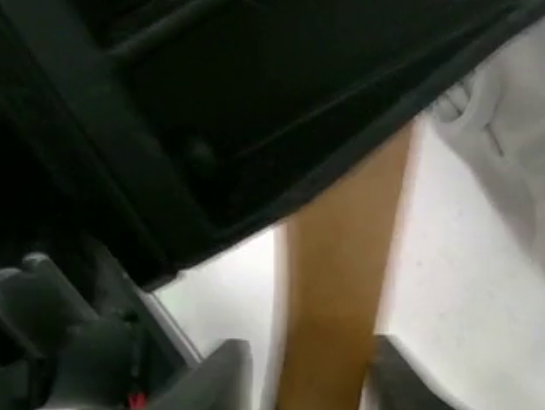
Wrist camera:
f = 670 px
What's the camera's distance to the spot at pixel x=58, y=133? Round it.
Roughly 7cm.
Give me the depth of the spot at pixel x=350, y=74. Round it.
It's 8cm away.
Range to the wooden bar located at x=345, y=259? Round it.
Estimated at 11cm.
